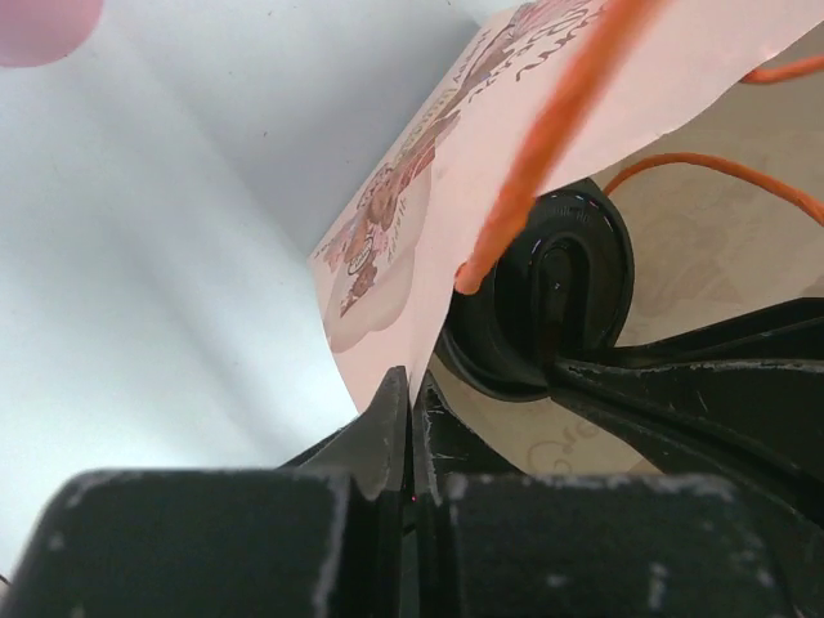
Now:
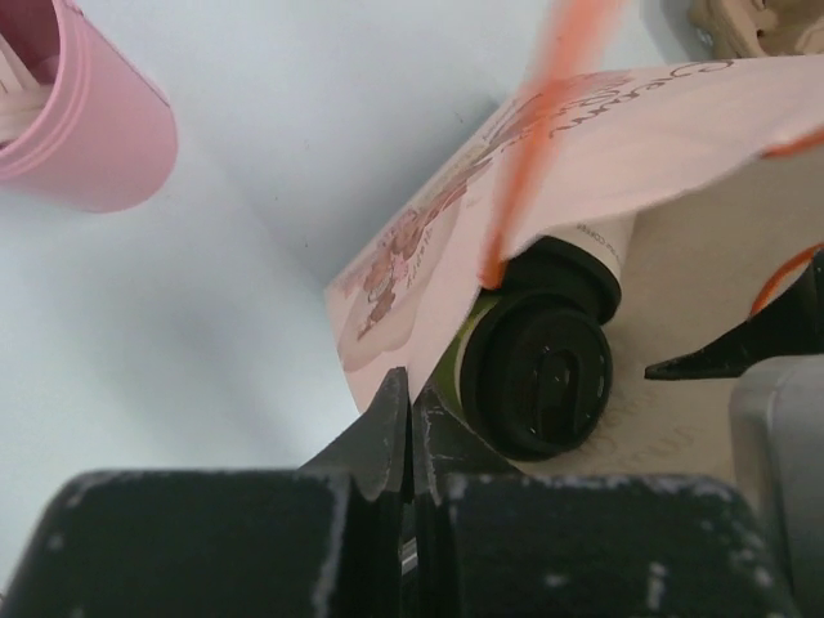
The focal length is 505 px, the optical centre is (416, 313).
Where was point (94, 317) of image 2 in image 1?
[5, 198]
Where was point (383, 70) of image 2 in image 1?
out of view
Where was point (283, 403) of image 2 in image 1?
[236, 311]
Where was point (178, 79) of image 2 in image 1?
out of view
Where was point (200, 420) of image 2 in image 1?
[140, 325]
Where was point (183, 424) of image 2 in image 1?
[120, 328]
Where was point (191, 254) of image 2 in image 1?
[127, 131]
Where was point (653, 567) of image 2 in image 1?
on the gripper
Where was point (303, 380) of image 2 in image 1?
[258, 287]
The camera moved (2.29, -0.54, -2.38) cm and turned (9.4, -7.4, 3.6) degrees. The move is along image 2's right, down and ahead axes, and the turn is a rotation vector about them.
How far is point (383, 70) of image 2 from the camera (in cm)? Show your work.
Match in image 1: out of view, so can't triangulate
Depth: about 37.2 cm
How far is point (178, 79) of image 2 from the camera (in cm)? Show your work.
Match in image 1: out of view, so can't triangulate
Depth: about 34.7 cm
